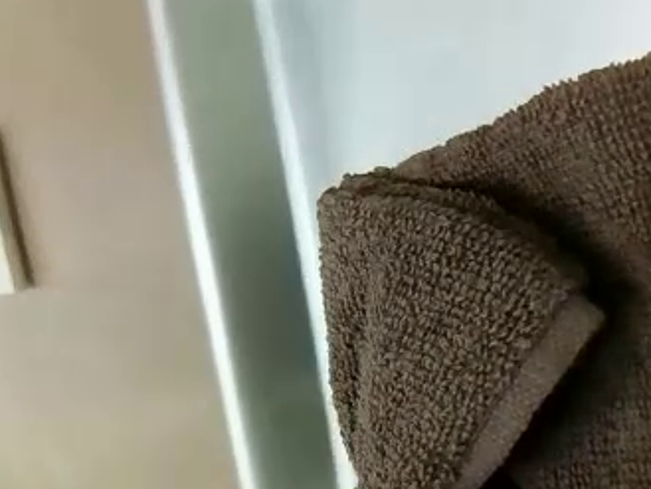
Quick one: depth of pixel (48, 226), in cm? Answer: 37.1cm
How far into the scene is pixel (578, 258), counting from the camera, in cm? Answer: 11.2cm
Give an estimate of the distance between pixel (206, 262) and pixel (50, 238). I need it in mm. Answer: 220mm
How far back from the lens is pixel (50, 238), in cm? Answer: 37.6cm
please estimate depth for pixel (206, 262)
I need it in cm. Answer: 19.1cm
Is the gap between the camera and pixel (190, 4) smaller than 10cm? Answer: Nope
